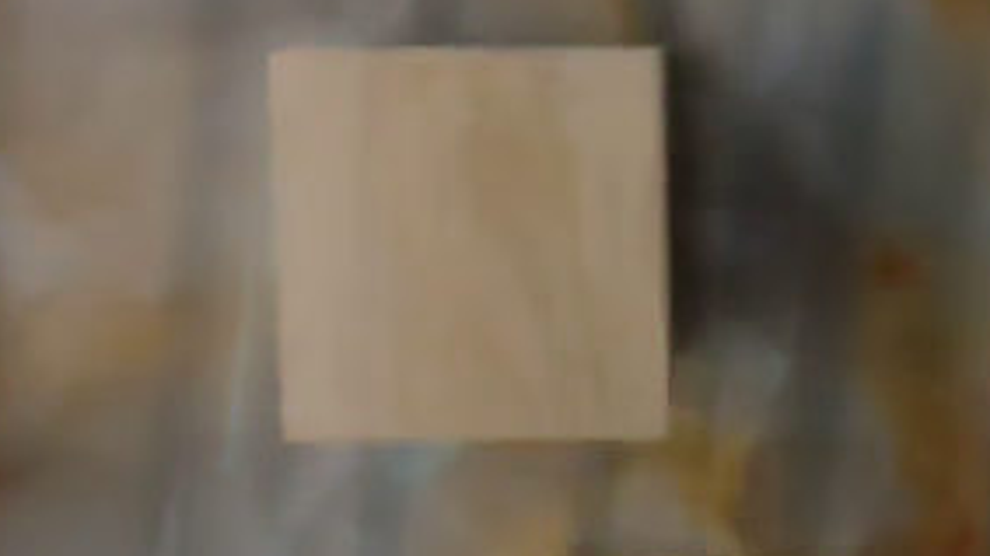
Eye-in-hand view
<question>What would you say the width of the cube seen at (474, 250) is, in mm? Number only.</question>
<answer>60</answer>
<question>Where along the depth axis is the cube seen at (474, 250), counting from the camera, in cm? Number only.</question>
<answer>24.0</answer>
